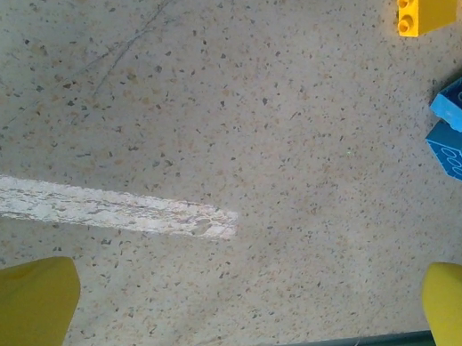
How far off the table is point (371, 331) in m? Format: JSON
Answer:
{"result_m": 0.000}
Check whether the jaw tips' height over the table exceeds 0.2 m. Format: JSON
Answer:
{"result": false}
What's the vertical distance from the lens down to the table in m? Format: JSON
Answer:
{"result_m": 0.179}
